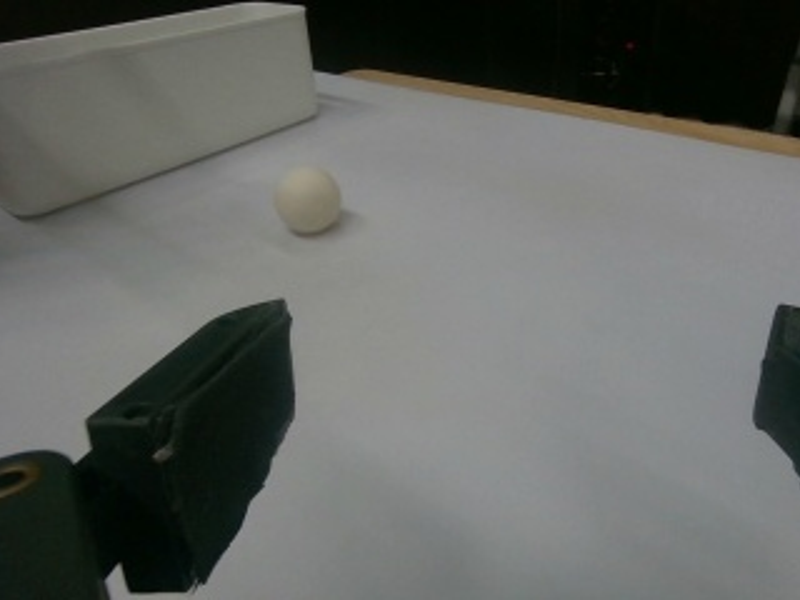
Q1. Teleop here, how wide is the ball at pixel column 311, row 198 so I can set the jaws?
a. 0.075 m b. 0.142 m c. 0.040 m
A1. c

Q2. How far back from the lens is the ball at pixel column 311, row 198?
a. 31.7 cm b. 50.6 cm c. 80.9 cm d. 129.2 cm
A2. a

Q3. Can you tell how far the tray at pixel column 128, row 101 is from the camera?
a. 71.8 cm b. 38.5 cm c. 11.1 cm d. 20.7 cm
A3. b

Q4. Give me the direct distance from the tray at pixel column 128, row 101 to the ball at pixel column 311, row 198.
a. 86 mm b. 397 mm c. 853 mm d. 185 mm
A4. d

